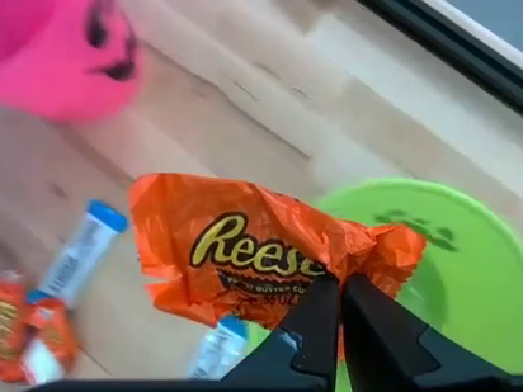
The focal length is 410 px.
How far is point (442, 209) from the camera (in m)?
0.23
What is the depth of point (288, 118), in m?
0.33
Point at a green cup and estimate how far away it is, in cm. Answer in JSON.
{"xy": [471, 292], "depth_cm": 26.3}
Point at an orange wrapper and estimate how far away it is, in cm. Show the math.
Pixel: (238, 245)
Endpoints: (138, 242), (408, 275)
Size in pixels = sqrt((408 - 138)**2 + (275 - 242)**2) = 272 px
Physical size ~ 7.6 cm
Depth = focal length * physical size / size in pixels = 410 * 7.6 / 272 = 11.5 cm
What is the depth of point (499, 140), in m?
0.32
